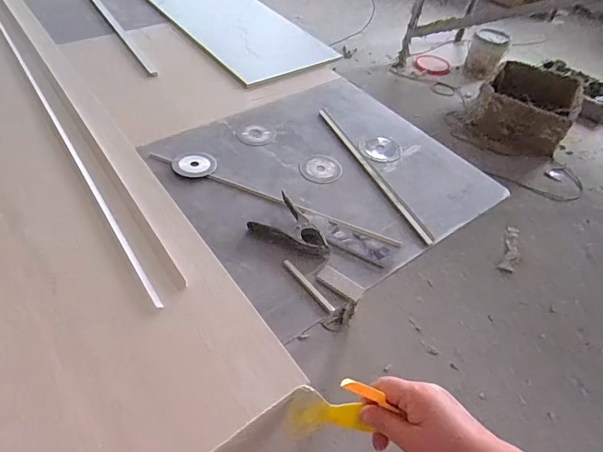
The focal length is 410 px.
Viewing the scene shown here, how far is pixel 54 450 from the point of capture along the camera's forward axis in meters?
0.335

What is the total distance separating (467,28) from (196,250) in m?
2.560

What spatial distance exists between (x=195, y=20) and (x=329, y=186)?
2.784ft

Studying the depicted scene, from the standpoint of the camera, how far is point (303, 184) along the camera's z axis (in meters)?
0.893

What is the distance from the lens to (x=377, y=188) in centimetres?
89.4

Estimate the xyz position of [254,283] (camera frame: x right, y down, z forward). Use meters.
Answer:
(-0.086, 0.104, 0.731)

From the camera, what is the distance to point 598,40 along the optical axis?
2163mm

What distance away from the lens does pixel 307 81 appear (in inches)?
45.12

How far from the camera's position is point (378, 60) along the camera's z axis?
2.625 m

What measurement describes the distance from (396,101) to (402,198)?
1.891 meters

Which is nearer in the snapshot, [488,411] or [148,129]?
[148,129]

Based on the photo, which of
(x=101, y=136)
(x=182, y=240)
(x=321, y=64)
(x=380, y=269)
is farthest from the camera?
(x=321, y=64)

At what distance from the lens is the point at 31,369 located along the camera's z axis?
37.1 cm

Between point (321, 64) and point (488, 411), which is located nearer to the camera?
point (321, 64)

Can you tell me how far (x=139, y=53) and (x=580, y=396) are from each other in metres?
1.851

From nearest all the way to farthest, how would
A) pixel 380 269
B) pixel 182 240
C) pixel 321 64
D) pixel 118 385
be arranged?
pixel 118 385
pixel 182 240
pixel 380 269
pixel 321 64

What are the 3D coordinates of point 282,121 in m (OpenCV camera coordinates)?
(-0.050, -0.266, 1.034)

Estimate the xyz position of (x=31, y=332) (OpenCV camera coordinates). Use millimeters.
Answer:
(-268, 105, 392)

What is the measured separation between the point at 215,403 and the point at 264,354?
0.212 feet

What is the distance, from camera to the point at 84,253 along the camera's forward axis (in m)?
0.461

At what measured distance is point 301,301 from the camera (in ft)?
2.316

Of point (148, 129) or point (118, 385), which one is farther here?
point (148, 129)

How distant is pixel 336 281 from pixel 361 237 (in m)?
0.116
